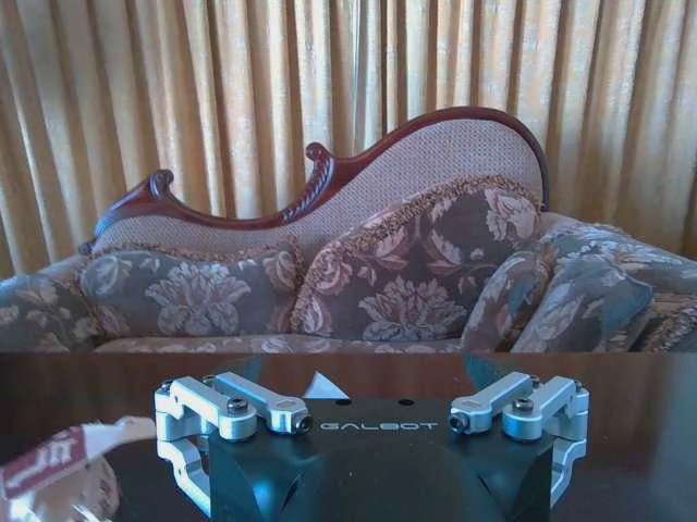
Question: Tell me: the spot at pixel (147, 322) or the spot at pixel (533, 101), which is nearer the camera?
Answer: spot at pixel (147, 322)

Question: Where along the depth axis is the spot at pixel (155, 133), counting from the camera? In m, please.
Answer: 2.01

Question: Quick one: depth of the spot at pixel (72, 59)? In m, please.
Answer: 1.92

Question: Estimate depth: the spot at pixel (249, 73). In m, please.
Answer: 1.90

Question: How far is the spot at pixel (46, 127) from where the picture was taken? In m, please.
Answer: 2.00

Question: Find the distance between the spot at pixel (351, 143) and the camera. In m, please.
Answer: 1.98

